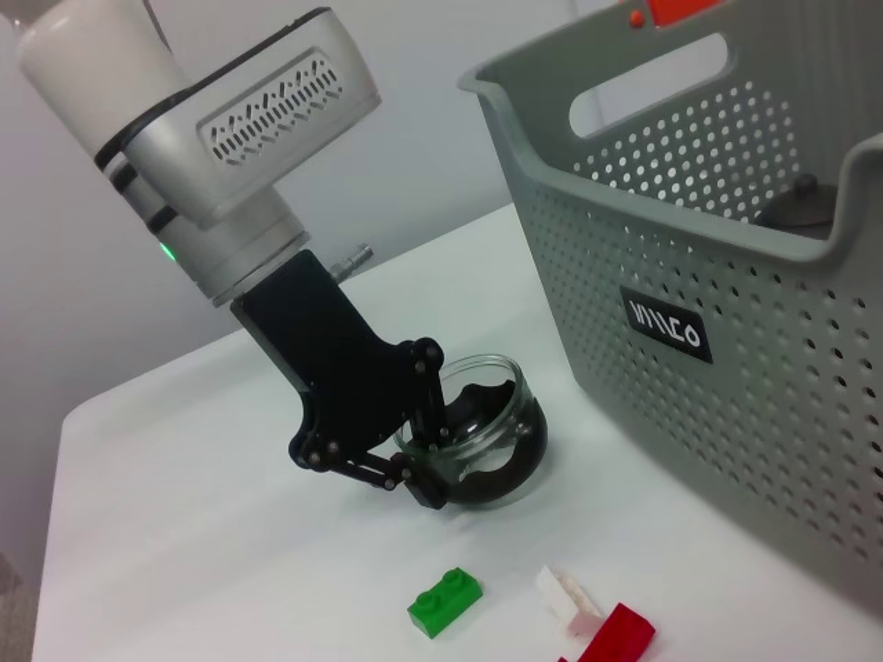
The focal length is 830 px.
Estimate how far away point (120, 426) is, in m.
0.682
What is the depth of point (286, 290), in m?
0.365
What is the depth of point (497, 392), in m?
0.450
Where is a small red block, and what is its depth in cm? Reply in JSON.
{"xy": [624, 637], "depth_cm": 32.4}
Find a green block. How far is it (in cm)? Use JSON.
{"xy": [436, 607], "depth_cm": 37.1}
